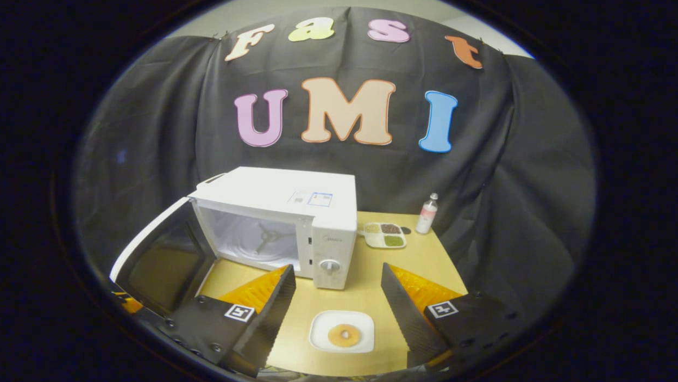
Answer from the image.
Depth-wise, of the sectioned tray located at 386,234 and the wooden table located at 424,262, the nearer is the wooden table.
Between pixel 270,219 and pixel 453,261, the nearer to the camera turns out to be pixel 270,219.
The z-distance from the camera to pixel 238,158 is 68.0 centimeters.
